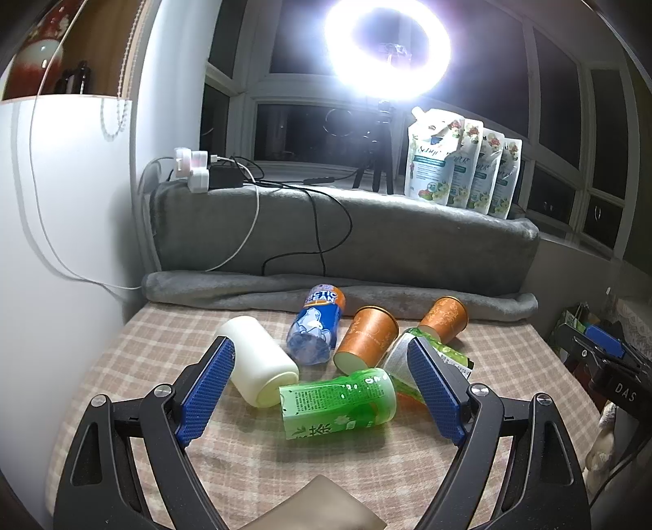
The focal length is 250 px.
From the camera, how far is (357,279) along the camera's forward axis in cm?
46.1

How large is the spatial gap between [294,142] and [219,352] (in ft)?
3.86

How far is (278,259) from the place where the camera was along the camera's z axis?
443mm

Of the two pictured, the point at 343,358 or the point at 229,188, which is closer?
the point at 343,358

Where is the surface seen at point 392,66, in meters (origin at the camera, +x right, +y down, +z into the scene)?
(0.145, -0.421, 0.372)

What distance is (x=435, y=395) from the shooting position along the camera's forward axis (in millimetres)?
81

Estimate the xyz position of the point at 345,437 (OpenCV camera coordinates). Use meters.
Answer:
(0.026, 0.182, 0.231)

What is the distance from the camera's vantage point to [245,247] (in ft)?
1.42

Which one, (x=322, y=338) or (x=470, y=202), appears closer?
(x=322, y=338)

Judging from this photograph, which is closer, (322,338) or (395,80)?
(322,338)

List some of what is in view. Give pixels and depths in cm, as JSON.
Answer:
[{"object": "green cup", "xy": [338, 403], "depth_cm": 21.9}, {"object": "cream cup", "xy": [257, 360], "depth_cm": 24.5}, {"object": "checked tablecloth", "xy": [252, 461], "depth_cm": 19.3}, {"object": "blue bottle", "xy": [316, 324], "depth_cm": 31.3}]

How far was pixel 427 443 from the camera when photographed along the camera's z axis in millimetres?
220

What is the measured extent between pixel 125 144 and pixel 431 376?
1.816 ft

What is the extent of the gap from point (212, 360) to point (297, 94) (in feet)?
3.84

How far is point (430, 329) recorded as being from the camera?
0.34 m

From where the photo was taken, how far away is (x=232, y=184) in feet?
1.31

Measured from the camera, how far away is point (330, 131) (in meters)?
1.05

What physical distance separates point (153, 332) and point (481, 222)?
62.5cm
